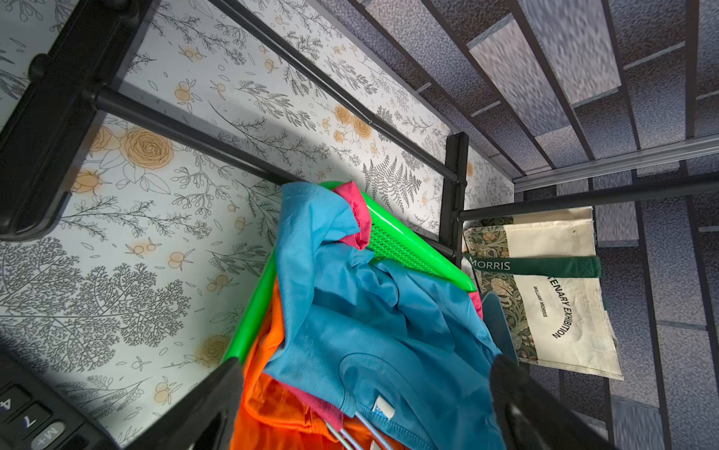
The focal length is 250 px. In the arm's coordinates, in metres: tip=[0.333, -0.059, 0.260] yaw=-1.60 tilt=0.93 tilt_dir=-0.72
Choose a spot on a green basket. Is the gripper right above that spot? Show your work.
Green basket: pixel (395, 242)
Spot straight below the gripper: (248, 320)
Error right in the picture ≈ 0.192 m
Error up in the picture ≈ 0.075 m
Picture right, in the arm's axes = (cos(yaw), sin(yaw)) = (cos(-1.60), sin(-1.60)) = (-0.029, -1.000)
Picture up, in the arm's axes = (-sin(yaw), cos(yaw)) = (1.000, -0.029)
Move = error right × picture right + error up × picture up = 0.192 × (-0.029, -1.000) + 0.075 × (1.000, -0.029) = (0.069, -0.194) m
Target = tip + move = (0.333, -0.059) + (0.069, -0.194) = (0.402, -0.253) m
Length of the move = √(0.069² + (-0.194)²) = 0.206 m
Lined up (within 0.02 m)? 0.206 ≥ 0.02, so no
